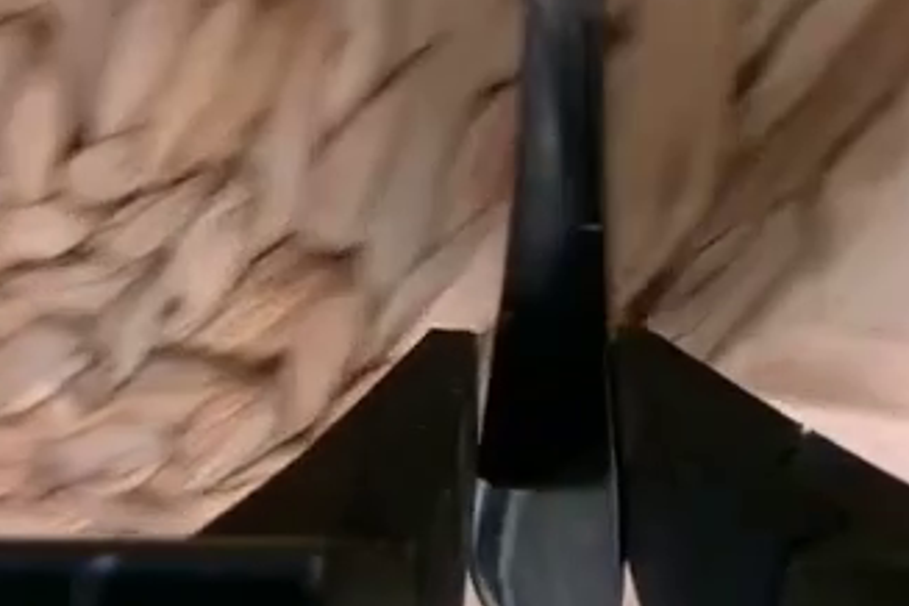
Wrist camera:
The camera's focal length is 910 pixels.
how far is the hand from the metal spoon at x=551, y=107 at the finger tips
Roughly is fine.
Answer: The straight-line distance between the gripper tips and the metal spoon at x=551, y=107 is 3 centimeters.
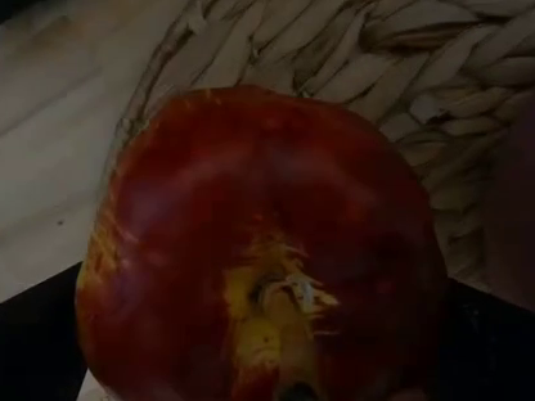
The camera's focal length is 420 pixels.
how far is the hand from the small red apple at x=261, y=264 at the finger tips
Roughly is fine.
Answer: The straight-line distance between the gripper tips and the small red apple at x=261, y=264 is 4 centimeters.
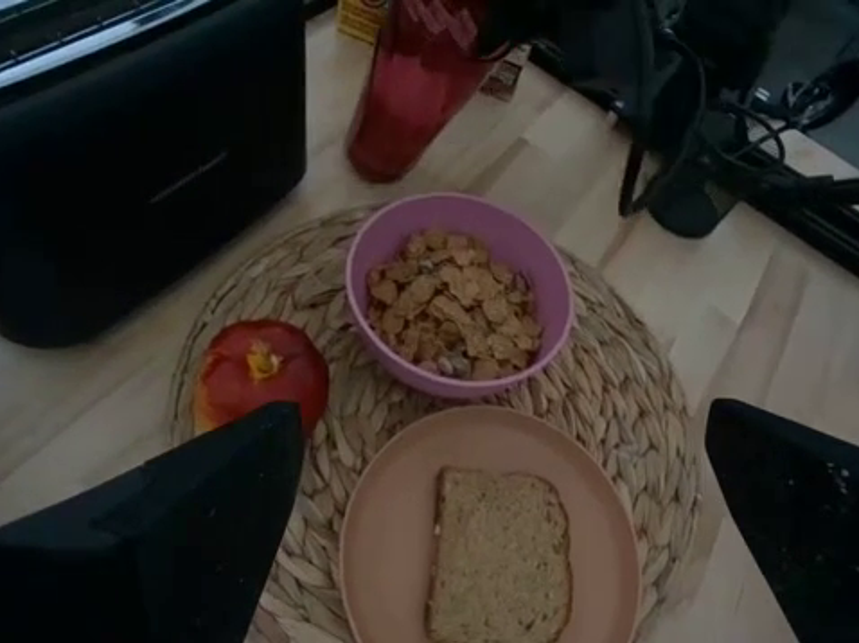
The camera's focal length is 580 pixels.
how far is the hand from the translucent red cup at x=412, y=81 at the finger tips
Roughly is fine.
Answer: The straight-line distance between the gripper tips and the translucent red cup at x=412, y=81 is 37 centimeters.
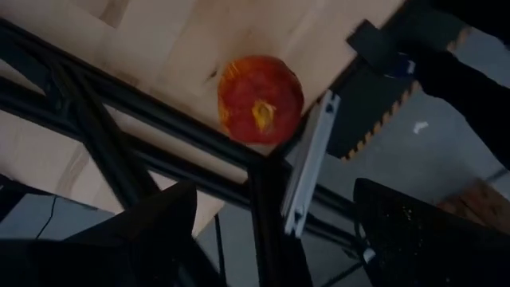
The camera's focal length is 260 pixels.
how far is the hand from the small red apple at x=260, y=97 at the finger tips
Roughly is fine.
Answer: The straight-line distance between the gripper tips and the small red apple at x=260, y=97 is 10 centimeters.
